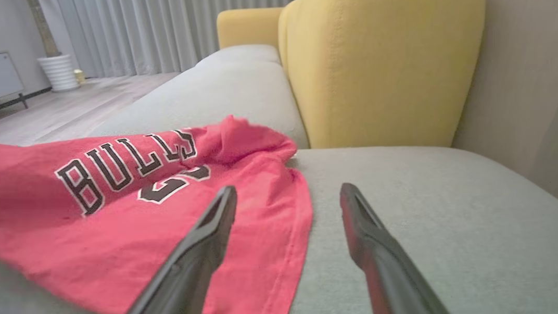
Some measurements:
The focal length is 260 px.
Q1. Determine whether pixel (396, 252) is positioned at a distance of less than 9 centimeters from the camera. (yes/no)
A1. Yes

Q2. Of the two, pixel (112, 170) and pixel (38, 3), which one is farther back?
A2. Pixel (38, 3)

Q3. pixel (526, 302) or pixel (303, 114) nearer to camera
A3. Pixel (526, 302)

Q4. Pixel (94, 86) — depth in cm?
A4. 305.0 centimeters

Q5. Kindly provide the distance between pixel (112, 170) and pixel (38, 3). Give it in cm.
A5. 371.1 centimeters

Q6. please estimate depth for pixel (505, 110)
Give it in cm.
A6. 44.6 centimeters

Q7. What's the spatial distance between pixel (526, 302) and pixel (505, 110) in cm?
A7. 40.1 centimeters

